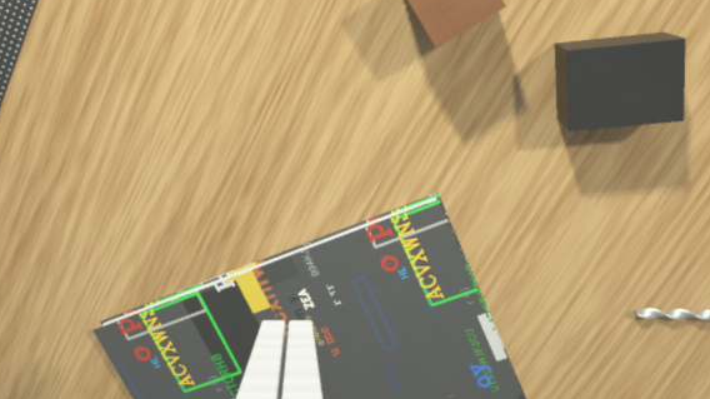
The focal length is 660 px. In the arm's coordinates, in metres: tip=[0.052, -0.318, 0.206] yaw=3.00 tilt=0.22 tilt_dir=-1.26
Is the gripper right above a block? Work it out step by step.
Block: pixel (620, 81)
Where the gripper would land: (353, 127)
Gap right in the picture: about 0.115 m
Gap up in the picture: about 0.030 m
Picture right, in the arm's axes = (cos(yaw), sin(yaw)) = (cos(3.00), sin(3.00)) = (-0.990, 0.141)
Picture up, in the arm's axes = (-sin(yaw), cos(yaw)) = (-0.141, -0.990)
Move = gap right * picture right + gap up * picture up = 0.115 * (-0.990, 0.141) + 0.030 * (-0.141, -0.990) = (-0.118, -0.013) m
Target = tip + move = (0.052, -0.318) + (-0.118, -0.013) = (-0.066, -0.331) m
Length of the move = sqrt((-0.118)^2 + (-0.013)^2) = 0.119 m
Lined up (within 0.02 m)? 0.119 >= 0.02, so no
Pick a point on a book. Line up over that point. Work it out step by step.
Book: pixel (371, 337)
Where the gripper would land: (353, 127)
Gap right in the picture: about 0.011 m
Gap up in the picture: about -0.108 m
Picture right, in the arm's axes = (cos(yaw), sin(yaw)) = (cos(3.00), sin(3.00)) = (-0.990, 0.141)
Picture up, in the arm's axes = (-sin(yaw), cos(yaw)) = (-0.141, -0.990)
Move = gap right * picture right + gap up * picture up = 0.011 * (-0.990, 0.141) + (-0.108) * (-0.141, -0.990) = (0.004, 0.108) m
Target = tip + move = (0.052, -0.318) + (0.004, 0.108) = (0.056, -0.210) m
Length of the move = sqrt(0.004^2 + 0.108^2) = 0.108 m
Lined up to begin with (within 0.02 m)? 0.108 >= 0.02, so no
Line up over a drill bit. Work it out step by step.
Drill bit: pixel (708, 314)
Where the gripper would land: (353, 127)
Gap right in the picture: about 0.178 m
Gap up in the picture: about -0.089 m
Picture right, in the arm's axes = (cos(yaw), sin(yaw)) = (cos(3.00), sin(3.00)) = (-0.990, 0.141)
Picture up, in the arm's axes = (-sin(yaw), cos(yaw)) = (-0.141, -0.990)
Move = gap right * picture right + gap up * picture up = 0.178 * (-0.990, 0.141) + (-0.089) * (-0.141, -0.990) = (-0.164, 0.113) m
Target = tip + move = (0.052, -0.318) + (-0.164, 0.113) = (-0.112, -0.205) m
Length of the move = sqrt((-0.164)^2 + 0.113^2) = 0.199 m
Lined up to begin with (within 0.02 m)? 0.199 >= 0.02, so no
